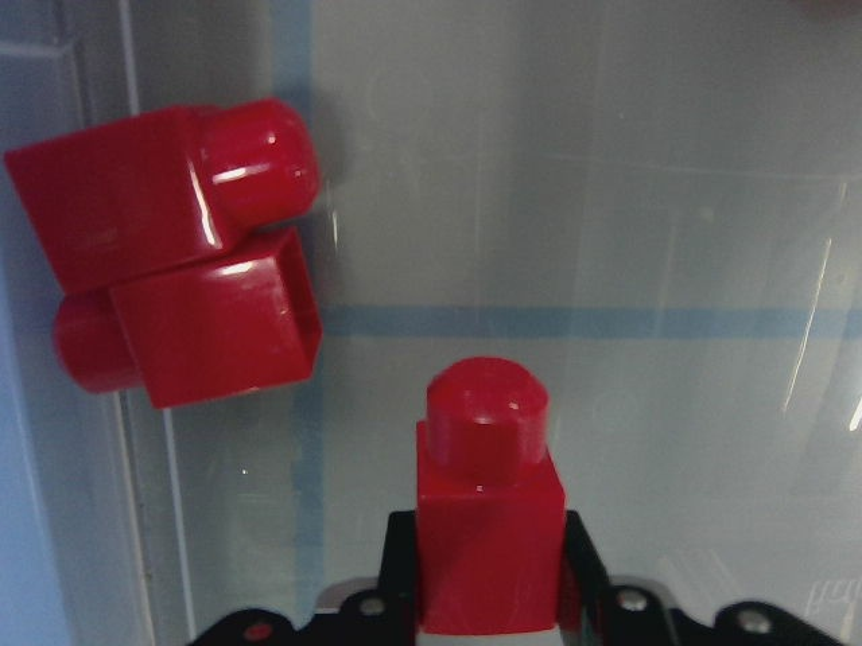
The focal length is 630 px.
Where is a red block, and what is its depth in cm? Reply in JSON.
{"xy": [492, 498], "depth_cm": 13.2}
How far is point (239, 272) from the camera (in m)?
0.151
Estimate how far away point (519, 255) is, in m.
0.197
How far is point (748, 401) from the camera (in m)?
0.227
